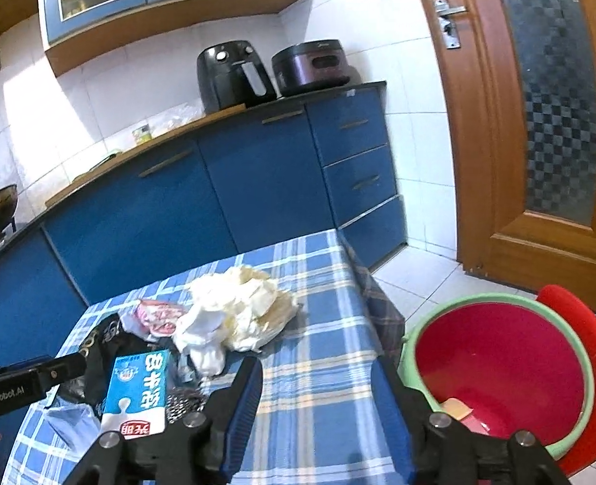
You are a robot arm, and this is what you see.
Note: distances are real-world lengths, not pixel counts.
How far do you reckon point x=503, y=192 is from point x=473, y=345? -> About 70.1 centimeters
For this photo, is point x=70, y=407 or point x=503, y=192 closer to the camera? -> Point x=70, y=407
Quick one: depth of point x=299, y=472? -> About 16.8 centimeters
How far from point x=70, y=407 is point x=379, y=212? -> About 120.7 centimeters
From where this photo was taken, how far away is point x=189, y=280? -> About 47.6 centimeters
